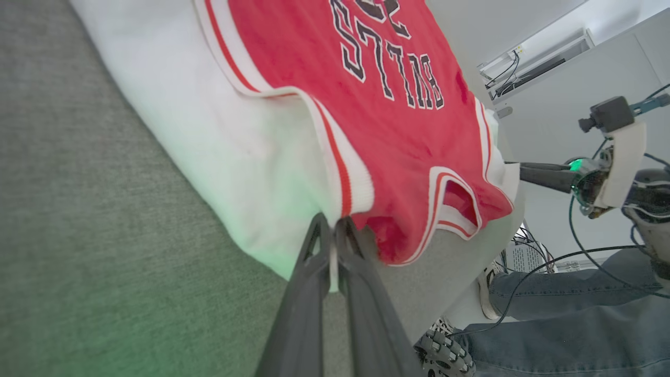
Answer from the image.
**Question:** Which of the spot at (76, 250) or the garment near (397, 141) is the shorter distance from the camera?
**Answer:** the spot at (76, 250)

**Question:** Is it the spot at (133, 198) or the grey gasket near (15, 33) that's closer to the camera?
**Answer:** No grey gasket in view, so I can't say.

